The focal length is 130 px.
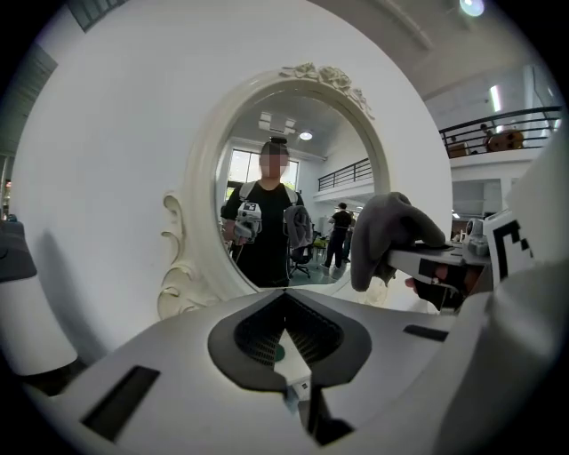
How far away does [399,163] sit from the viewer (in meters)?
0.345

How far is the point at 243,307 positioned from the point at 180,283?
21.8 centimetres

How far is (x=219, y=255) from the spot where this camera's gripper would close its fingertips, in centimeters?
16.0

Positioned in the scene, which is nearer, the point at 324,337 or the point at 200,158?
the point at 324,337

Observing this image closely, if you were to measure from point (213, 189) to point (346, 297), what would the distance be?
405 millimetres

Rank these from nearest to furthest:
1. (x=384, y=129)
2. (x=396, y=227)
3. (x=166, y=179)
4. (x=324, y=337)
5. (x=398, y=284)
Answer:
(x=324, y=337)
(x=396, y=227)
(x=166, y=179)
(x=384, y=129)
(x=398, y=284)

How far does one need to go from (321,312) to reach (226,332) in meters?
0.053

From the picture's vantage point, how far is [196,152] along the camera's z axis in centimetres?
19.0

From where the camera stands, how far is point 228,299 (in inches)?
8.66

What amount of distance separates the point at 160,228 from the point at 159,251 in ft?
0.142

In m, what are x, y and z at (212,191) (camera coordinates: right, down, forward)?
(-0.122, -0.059, 0.212)

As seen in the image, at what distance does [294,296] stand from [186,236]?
20.8 cm

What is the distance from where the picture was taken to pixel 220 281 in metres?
0.216

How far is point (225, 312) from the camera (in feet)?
0.222

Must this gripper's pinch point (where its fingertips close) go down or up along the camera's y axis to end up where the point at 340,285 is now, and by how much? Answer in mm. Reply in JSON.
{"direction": "down", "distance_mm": 116}

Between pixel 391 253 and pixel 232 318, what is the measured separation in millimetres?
175

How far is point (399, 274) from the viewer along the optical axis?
406 mm

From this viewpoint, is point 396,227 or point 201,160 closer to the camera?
point 396,227

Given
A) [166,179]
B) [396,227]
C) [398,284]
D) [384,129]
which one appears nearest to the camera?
[396,227]

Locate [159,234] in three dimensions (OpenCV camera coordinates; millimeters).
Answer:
(-223, 15, 190)

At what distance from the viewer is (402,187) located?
0.355 meters

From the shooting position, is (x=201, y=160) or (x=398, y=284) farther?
(x=398, y=284)

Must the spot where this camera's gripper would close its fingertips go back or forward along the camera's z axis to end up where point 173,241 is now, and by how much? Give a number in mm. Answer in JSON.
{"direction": "forward", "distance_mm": 86}

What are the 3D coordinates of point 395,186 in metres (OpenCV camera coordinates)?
(0.348, -0.123, 0.339)

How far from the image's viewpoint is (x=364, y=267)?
0.147 meters

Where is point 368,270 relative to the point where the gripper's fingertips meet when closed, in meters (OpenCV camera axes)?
(0.098, 0.003, 0.037)

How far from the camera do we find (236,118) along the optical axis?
8.32 inches
